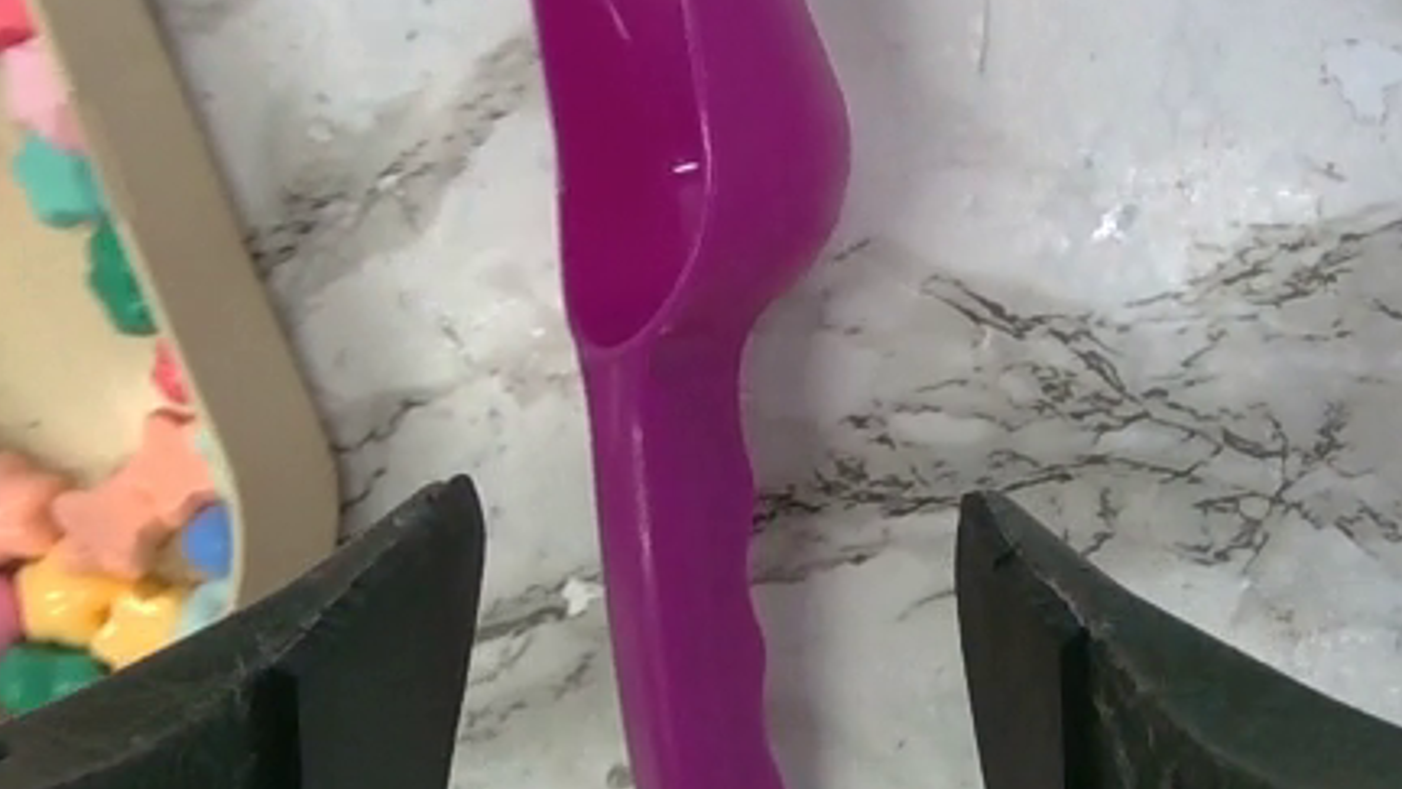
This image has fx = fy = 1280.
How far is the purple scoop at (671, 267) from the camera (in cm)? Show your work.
Physical size ≈ 4.3 cm
Edge pixels: (564, 280), (819, 250)
Size in the image = √((819 - 564)² + (280 - 250)²) = 257 px
Depth = focal length × physical size / size in the image = 1280 × 4.3 / 257 = 21.4 cm
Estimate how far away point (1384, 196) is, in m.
0.23
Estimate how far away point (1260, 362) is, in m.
0.23
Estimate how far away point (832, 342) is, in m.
0.24
